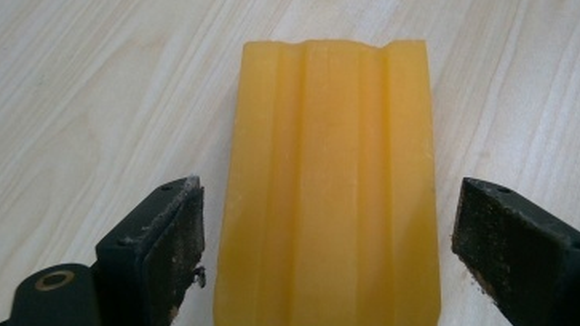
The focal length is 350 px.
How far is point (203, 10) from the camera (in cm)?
18.0
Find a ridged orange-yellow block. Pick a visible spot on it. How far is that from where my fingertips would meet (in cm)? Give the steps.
Where the fingertips would meet: pixel (328, 199), depth ≈ 11.4 cm
Ridged orange-yellow block: pixel (331, 192), depth ≈ 11.4 cm
Ahead = object depth − fingertip depth = 11.4 − 11.4 = 0.0 cm
Right of the fingertips ≈ 0.1 cm
Down from the fingertips ≈ -0.2 cm
Total distance = √(ahead² + right² + down²) = √(0.0² + 0.1² + (-0.2)²) = 0.2 cm
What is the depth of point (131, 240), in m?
0.065
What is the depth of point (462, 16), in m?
0.166
